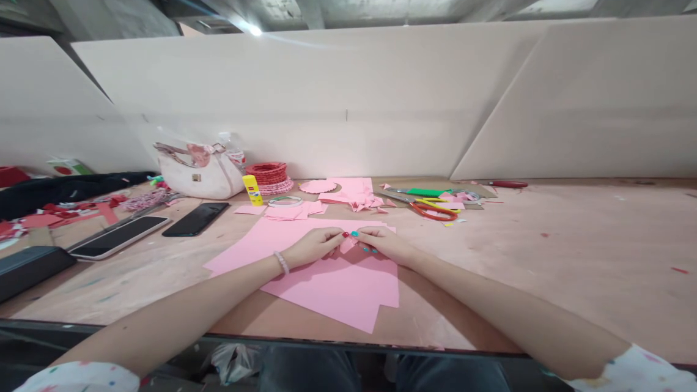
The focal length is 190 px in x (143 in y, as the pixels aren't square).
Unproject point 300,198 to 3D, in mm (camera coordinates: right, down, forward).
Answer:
(-144, 11, 561)

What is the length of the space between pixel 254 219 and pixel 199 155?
0.318 m

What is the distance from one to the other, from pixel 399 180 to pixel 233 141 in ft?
1.885

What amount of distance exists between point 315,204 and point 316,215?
0.059 metres

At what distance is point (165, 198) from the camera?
0.537 meters

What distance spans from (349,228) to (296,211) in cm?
16.0

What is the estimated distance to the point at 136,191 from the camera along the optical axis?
0.609 metres

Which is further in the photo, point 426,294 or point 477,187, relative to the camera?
point 477,187

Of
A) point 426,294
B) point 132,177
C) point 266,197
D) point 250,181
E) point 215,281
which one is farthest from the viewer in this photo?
point 132,177

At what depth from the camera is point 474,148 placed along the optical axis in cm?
63.3

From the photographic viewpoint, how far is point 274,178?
58.7 cm

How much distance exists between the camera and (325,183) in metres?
0.684

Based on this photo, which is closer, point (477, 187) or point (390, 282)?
point (390, 282)

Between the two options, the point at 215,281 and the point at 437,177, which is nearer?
the point at 215,281

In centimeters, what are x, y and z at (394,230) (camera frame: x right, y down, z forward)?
(10.1, 10.1, 43.4)

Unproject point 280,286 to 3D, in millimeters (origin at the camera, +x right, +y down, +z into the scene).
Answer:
(-105, 183, 281)

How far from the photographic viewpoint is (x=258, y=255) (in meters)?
0.348

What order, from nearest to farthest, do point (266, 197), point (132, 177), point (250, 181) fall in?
point (250, 181) → point (266, 197) → point (132, 177)

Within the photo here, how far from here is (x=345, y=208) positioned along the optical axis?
0.519 meters

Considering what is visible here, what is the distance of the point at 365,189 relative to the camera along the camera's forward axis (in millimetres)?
620

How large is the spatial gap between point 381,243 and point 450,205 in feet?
1.030

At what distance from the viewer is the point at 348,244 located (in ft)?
1.093

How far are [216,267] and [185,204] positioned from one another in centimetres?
34.8
